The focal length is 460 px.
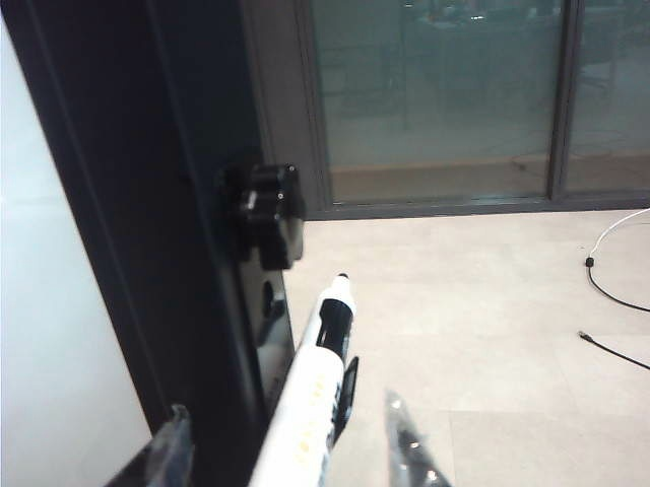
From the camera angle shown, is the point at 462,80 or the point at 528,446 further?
the point at 462,80

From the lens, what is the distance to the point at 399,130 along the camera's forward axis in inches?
80.48

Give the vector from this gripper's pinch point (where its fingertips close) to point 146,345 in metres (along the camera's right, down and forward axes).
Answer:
(-0.029, -0.016, 0.001)

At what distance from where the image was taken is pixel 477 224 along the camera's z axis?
207.3cm

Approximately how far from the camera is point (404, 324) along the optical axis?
58.47 inches

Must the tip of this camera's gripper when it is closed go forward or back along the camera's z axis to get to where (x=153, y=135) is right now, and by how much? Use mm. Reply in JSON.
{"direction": "back", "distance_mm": 22}

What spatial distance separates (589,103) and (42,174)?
6.715 ft

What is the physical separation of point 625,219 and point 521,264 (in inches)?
24.83

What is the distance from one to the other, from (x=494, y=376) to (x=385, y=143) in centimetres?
117.7

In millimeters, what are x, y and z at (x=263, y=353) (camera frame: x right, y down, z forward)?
(-15, 26, 106)

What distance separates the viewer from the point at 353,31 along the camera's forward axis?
188.2 cm

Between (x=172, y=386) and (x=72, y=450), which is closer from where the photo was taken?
(x=172, y=386)

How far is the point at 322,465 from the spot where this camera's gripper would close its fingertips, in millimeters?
11

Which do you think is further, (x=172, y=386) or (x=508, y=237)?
(x=508, y=237)

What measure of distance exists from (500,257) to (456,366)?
0.669 metres

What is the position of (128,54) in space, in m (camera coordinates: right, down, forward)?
(-0.030, -0.028, 0.069)

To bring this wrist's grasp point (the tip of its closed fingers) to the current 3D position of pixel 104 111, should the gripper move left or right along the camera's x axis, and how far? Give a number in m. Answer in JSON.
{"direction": "left", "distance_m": 0.027}

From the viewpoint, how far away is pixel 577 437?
41.41 inches

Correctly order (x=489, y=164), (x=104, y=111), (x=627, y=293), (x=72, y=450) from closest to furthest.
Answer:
(x=104, y=111) → (x=72, y=450) → (x=627, y=293) → (x=489, y=164)

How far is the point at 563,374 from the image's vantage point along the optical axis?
48.35 inches

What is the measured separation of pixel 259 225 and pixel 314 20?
6.569 feet

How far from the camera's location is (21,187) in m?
0.486

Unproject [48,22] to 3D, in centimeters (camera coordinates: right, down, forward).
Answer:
(-4.2, -3.3, 6.8)

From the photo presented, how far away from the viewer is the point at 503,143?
2.030 m

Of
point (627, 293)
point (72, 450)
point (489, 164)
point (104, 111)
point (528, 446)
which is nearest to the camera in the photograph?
point (104, 111)

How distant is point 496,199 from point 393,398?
1.269m

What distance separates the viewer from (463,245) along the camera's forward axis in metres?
1.919
